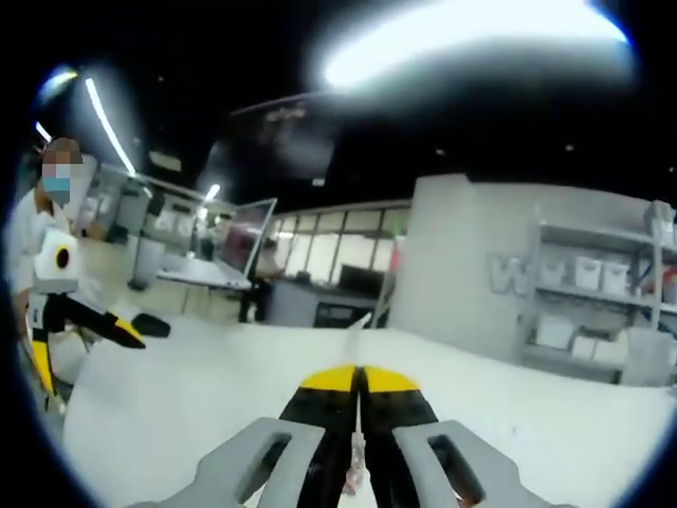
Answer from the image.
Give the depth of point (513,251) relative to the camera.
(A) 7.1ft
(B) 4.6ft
(A)

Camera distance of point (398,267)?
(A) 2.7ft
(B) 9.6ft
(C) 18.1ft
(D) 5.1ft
(B)

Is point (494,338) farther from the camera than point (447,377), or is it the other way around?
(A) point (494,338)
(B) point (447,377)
(A)

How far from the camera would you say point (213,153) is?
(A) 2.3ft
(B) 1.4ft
(A)

